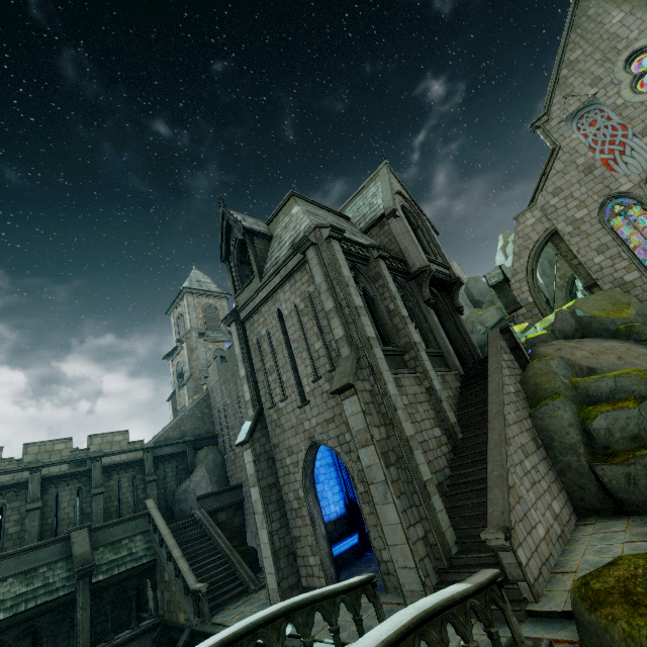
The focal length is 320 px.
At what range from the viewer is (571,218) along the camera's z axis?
66.0ft

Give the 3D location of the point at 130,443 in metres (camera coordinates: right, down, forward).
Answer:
(-12.84, 7.98, 21.56)

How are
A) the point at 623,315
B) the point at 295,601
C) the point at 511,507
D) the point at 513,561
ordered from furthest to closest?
the point at 623,315
the point at 511,507
the point at 513,561
the point at 295,601

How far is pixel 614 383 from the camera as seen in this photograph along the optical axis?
448 inches

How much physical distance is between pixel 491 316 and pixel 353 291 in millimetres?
37771

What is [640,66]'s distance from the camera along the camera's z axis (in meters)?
21.8

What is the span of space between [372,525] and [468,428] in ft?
16.6

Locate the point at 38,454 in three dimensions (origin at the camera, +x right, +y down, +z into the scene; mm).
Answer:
(-16205, 7455, 18422)

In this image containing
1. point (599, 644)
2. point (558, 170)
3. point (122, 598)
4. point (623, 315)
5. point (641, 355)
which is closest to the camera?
point (599, 644)

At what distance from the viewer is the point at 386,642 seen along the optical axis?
3.80m

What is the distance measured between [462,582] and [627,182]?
76.5 ft

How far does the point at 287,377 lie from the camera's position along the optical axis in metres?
14.4

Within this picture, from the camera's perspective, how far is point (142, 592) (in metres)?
17.9

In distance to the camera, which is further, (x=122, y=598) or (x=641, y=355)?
(x=122, y=598)

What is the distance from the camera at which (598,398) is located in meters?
11.5

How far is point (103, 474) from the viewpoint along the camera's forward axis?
65.7 ft

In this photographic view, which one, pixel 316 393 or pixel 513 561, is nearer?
pixel 513 561

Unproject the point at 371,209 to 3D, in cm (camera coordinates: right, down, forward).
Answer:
(306, -725, 2062)

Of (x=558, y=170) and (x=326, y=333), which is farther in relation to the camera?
(x=558, y=170)

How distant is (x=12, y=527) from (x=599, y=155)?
38546mm

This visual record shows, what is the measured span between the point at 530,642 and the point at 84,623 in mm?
17100

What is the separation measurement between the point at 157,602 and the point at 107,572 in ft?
9.35

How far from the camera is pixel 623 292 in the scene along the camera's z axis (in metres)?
17.0
